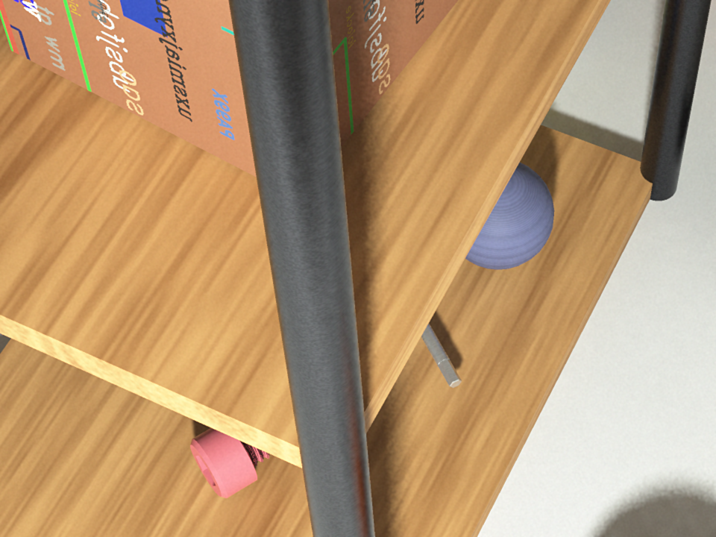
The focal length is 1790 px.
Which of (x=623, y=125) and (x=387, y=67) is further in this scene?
(x=623, y=125)

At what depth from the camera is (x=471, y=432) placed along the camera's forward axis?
26.09 inches

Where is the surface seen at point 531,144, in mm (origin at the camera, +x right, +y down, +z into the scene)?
(71, -51, 732)

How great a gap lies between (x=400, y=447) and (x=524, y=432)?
0.046m

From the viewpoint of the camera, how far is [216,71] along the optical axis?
0.445 meters

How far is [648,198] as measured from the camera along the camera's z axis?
72.4cm

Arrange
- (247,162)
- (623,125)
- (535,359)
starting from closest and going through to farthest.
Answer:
(247,162), (535,359), (623,125)

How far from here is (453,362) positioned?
0.679m

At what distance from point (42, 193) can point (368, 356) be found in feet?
0.331

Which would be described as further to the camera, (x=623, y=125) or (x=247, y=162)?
(x=623, y=125)

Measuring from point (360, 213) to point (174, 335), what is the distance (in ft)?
0.194

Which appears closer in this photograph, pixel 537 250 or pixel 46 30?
pixel 46 30

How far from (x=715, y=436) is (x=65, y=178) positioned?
0.298 meters

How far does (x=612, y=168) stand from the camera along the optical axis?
724mm

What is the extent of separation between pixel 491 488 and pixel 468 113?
20.6 centimetres

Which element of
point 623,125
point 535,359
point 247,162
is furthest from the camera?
point 623,125

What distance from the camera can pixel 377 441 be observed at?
662 mm

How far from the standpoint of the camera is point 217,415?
0.441 meters

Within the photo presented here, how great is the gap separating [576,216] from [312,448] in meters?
0.326

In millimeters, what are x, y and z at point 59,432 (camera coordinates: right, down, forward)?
(-112, 61, 670)

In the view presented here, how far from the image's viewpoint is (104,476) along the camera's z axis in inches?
25.96

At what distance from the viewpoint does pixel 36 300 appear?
0.458 metres

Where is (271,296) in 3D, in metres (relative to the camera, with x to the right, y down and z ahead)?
(-0.022, 0.007, 0.456)
